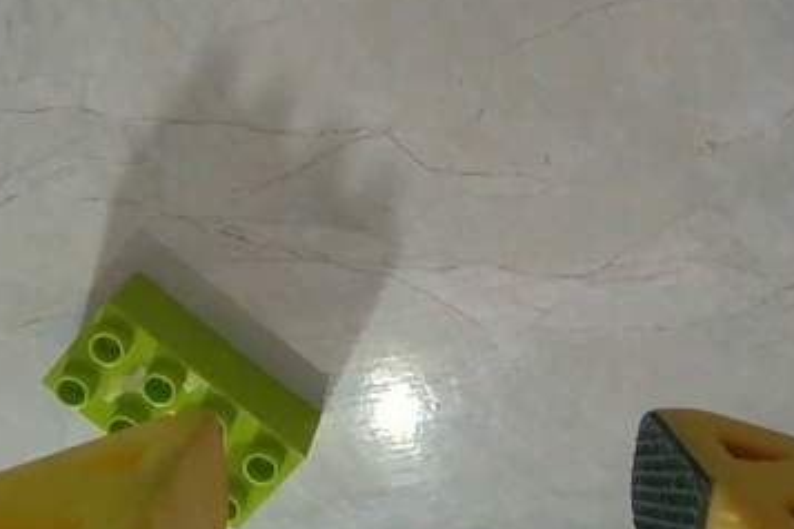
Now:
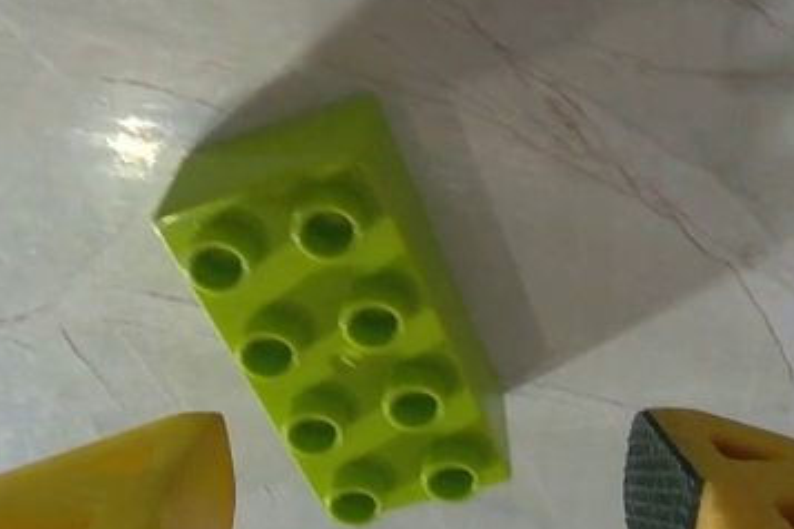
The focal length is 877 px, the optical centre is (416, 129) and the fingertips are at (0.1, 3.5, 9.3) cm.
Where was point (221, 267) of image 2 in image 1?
[72, 391]
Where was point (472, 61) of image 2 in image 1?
[172, 231]
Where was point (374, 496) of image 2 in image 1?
[235, 501]
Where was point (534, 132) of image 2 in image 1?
[227, 251]
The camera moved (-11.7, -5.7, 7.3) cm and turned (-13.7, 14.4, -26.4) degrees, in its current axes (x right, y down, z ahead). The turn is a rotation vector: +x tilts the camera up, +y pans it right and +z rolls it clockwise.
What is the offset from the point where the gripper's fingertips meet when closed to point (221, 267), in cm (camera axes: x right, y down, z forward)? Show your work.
Same point in image 1: (72, 391)
Lens distortion: small
Corrected for the turn = (72, 391) rotated by (13.7, -14.4, 26.4) degrees = (-246, -53)
Disparity in x = -246 - 221 = -467 px
Pixels from centre = -246 - 416 = -662 px
Depth = (focal length × move right - pixels from centre × move ahead) / disparity = (877 × (-11.7) - (-662) × 7.3) / (-467) = (-10260.9 - (-4832.6)) / (-467) = -5428.3 / (-467) = 11.6 cm
Right of the camera = (x - centre x) × depth / focal length = (221 - 416) × 11.6 / 877 = -2.6 cm
Down from the camera = (y - centre y) × depth / focal length = (267 - 129) × 11.6 / 877 = 1.8 cm
Offset = (right, down, depth) - fingertips = (-2.6, 1.8, 11.6) - (0.1, 3.5, 9.3) = (-2.7, -1.7, 2.3) cm
Between the fingers? no
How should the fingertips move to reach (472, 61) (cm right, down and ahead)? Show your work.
Same point in image 1: (172, 231)
Lens distortion: small
Corrected for the turn = (172, 231) rotated by (13.7, -14.4, 26.4) degrees = (-61, -164)
Disparity in x = -61 - 472 = -533 px
Pixels from centre = -61 - 416 = -477 px
Depth = (focal length × move right - pixels from centre × move ahead) / disparity = (877 × (-11.7) - (-477) × 7.3) / (-533) = (-10260.9 - (-3482.1)) / (-533) = -6778.8 / (-533) = 12.7 cm
Right of the camera = (x - centre x) × depth / focal length = (472 - 416) × 12.7 / 877 = 0.8 cm
Down from the camera = (y - centre y) × depth / focal length = (61 - 129) × 12.7 / 877 = -1.0 cm
Offset = (right, down, depth) - fingertips = (0.8, -1.0, 12.7) - (0.1, 3.5, 9.3) = (0.7, -4.5, 3.4) cm
Between the fingers? no
